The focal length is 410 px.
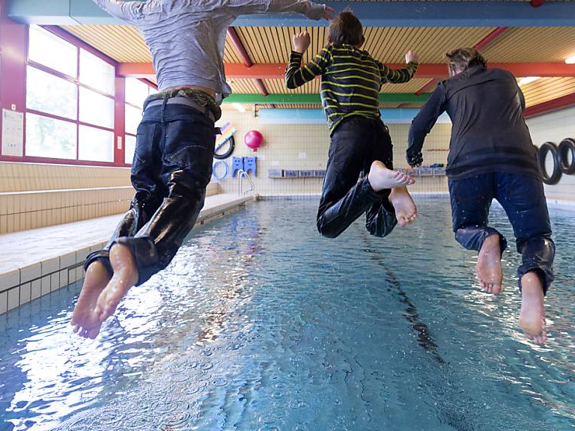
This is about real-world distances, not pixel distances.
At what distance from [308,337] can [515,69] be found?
1032 cm

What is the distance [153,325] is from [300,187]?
1397 centimetres

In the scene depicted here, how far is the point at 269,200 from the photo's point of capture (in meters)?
15.0

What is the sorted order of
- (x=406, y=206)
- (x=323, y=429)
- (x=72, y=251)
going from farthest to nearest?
1. (x=72, y=251)
2. (x=406, y=206)
3. (x=323, y=429)

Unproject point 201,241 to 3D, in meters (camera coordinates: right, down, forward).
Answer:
(-1.15, 0.35, 5.68)

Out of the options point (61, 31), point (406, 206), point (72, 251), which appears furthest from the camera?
point (61, 31)

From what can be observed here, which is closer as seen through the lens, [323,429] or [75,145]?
[323,429]

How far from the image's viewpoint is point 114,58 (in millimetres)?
10426

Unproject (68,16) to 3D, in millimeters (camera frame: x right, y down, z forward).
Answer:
(-3460, -3166, 6863)

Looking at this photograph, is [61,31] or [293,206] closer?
[61,31]

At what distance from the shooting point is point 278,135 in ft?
52.6

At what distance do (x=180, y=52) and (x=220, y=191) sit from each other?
14419mm

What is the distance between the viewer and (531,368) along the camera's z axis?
1685mm

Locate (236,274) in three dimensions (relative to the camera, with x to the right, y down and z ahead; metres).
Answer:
(-0.43, 0.52, 3.64)

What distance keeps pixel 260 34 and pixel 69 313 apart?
6921mm

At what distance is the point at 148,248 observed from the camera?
1.50m

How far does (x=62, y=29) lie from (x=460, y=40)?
824cm

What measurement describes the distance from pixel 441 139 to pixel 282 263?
45.3 feet

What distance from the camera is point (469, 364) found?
1759 mm

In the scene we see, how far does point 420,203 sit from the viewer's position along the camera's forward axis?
1188 centimetres

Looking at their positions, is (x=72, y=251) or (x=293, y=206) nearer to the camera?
(x=72, y=251)

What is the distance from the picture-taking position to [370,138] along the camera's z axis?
7.59 ft

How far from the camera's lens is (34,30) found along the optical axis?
27.4 feet
